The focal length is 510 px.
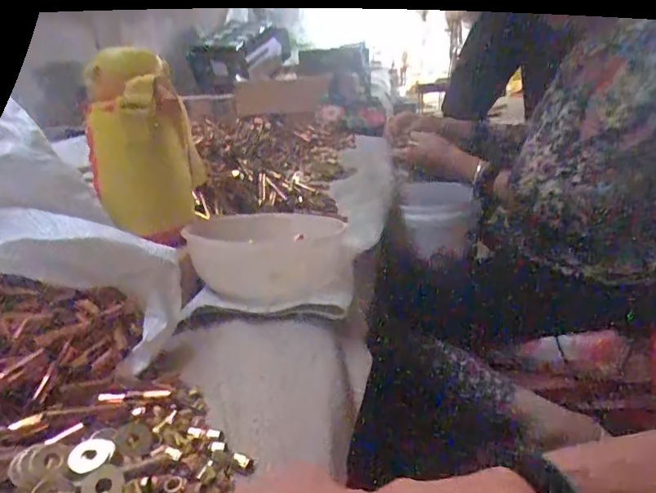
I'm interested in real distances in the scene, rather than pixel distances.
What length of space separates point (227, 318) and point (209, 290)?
3.6cm

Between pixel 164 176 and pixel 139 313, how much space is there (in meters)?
0.138

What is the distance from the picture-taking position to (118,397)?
0.331 metres

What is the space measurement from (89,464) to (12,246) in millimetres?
145

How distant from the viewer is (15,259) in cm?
32.3

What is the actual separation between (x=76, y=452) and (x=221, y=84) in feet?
4.492

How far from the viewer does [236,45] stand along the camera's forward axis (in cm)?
140.5

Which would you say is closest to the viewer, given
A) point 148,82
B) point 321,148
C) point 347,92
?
point 148,82

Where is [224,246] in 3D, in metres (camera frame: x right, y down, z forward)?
(-0.087, 0.000, 0.428)

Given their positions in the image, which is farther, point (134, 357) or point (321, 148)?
point (321, 148)

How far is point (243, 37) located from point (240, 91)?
239mm

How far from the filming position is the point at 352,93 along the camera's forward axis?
1087 mm

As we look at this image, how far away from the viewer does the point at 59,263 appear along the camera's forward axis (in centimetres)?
34.0

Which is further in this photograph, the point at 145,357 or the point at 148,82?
the point at 148,82

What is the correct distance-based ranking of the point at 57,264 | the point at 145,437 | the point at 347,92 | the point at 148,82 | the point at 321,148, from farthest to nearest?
1. the point at 347,92
2. the point at 321,148
3. the point at 148,82
4. the point at 57,264
5. the point at 145,437

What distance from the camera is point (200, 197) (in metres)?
0.580

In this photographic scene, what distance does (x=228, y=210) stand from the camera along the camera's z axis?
1.999 feet

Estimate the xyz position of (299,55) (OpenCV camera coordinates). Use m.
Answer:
(-0.080, -0.538, 1.431)

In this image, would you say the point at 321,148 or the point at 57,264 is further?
the point at 321,148

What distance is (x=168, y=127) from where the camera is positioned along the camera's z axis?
454mm

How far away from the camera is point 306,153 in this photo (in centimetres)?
98.8

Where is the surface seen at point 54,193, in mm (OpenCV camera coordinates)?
(-209, -40, 387)

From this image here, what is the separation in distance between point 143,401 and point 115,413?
18mm
